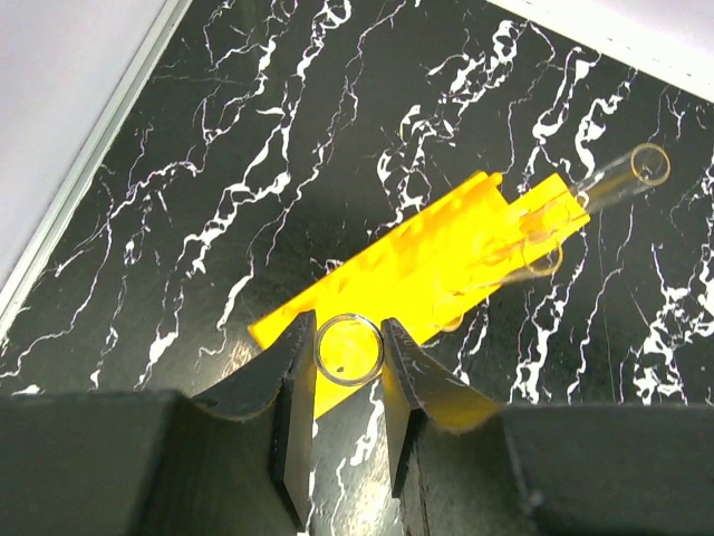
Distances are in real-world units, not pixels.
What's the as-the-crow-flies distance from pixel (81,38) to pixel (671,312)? 52.8cm
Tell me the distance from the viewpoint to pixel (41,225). 34.5cm
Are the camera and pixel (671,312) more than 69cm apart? No
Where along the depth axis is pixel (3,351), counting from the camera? 33.0cm
